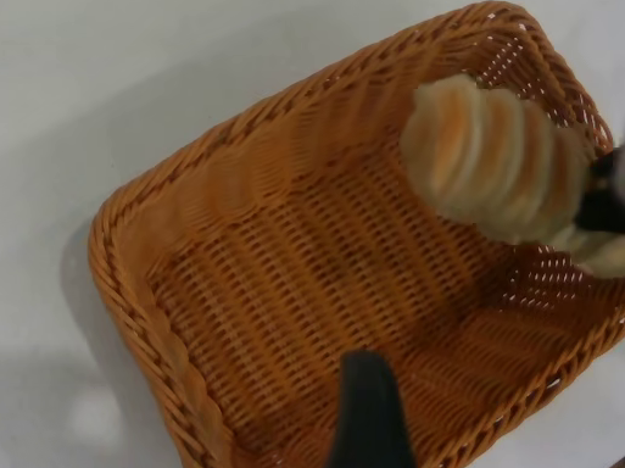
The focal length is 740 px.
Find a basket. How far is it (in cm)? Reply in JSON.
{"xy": [275, 249], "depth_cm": 45.2}
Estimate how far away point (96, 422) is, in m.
0.414
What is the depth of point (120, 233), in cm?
34.5
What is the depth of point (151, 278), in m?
0.426
